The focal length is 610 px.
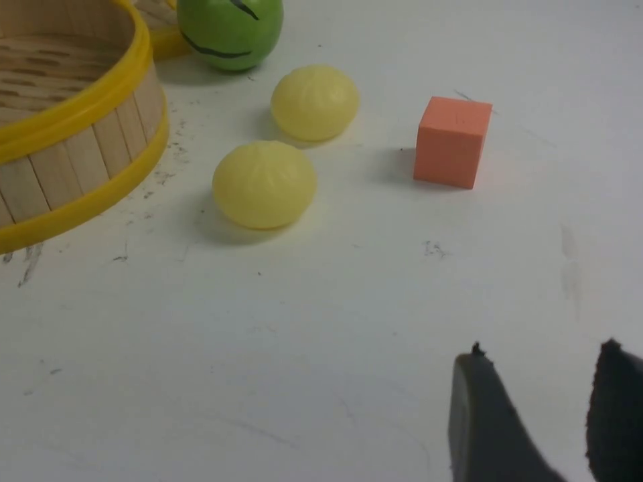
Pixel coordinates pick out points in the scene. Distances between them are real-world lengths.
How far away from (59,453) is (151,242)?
0.396 feet

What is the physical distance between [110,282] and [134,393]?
0.070 metres

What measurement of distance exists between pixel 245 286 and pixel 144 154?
0.116 metres

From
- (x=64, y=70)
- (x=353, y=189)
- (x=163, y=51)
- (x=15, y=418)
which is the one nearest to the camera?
(x=15, y=418)

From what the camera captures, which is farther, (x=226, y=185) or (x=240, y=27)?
(x=240, y=27)

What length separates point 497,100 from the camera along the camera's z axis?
416 millimetres

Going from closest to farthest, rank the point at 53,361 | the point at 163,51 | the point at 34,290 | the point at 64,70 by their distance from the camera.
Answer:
the point at 53,361
the point at 34,290
the point at 64,70
the point at 163,51

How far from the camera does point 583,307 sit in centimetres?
27.9

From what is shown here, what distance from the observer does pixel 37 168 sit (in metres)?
0.296

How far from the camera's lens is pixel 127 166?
1.121 ft

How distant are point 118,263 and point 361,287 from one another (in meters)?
0.124

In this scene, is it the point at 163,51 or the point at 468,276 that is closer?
the point at 468,276

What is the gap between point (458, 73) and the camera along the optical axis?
1.464 ft

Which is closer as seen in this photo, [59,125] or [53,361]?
[53,361]

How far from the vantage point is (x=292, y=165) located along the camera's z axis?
1.015 feet

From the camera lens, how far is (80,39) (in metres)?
0.434

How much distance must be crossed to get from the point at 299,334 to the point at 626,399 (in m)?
0.178

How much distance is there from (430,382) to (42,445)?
0.155 m

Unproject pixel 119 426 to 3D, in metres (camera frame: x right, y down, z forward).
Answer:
(-0.080, 0.073, 0.237)

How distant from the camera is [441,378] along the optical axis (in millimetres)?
251

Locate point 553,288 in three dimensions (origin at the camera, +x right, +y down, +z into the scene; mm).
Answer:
(108, 22, 289)

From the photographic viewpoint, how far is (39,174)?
0.299 meters

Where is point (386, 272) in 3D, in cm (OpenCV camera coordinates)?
(3.2, 1.5, 29.8)
